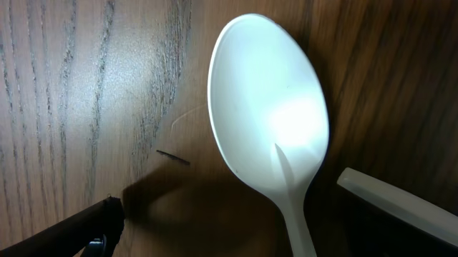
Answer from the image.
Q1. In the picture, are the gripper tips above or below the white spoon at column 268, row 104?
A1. In the picture, the gripper tips are below the white spoon at column 268, row 104.

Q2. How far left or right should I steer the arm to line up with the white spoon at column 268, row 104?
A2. Close to 1.4 cm to the right.

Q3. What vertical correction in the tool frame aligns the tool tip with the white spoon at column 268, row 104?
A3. Nudge it 4.3 cm up.

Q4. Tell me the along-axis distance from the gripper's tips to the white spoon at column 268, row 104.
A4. 0.8 cm from the fingertips.

